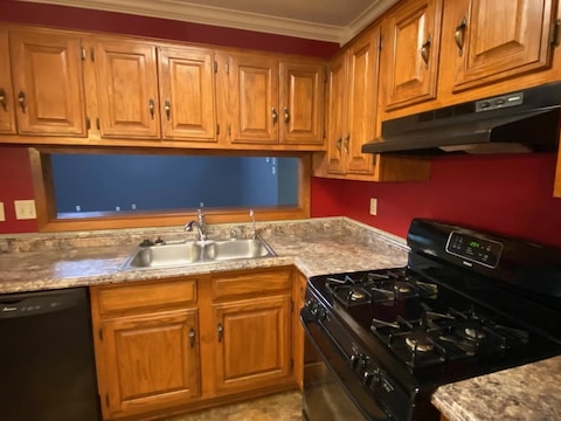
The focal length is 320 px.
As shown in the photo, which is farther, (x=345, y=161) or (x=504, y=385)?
(x=345, y=161)

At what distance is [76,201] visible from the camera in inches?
290

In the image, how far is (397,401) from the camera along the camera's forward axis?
0.84 meters

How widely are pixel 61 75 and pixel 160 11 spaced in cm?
75

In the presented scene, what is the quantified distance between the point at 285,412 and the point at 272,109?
1.92 metres

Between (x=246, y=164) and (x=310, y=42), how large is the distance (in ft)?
19.2

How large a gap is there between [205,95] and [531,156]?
1742 millimetres

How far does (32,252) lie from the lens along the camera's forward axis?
2062mm

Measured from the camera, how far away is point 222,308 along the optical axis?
6.07 ft

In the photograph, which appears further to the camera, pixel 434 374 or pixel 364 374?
pixel 364 374

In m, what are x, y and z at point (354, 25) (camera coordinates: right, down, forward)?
(0.55, -1.35, 2.28)

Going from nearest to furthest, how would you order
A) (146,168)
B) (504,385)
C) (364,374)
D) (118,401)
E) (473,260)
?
(504,385) → (364,374) → (473,260) → (118,401) → (146,168)

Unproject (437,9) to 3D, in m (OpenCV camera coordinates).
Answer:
(0.61, -0.78, 1.20)

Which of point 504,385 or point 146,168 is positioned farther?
point 146,168

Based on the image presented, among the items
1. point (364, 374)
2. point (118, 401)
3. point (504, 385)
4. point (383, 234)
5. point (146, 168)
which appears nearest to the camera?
point (504, 385)

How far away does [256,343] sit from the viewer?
1942mm

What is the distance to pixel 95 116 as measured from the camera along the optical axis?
1853 millimetres

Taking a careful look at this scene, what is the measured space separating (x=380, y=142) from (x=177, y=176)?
23.1 ft

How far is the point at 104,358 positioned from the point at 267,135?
1.61 metres

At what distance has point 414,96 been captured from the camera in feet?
4.37

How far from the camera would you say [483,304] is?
1.24 m

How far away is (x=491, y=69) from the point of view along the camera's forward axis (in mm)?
981

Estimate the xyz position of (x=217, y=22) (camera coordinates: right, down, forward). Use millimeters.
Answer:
(-423, -1286, 2182)
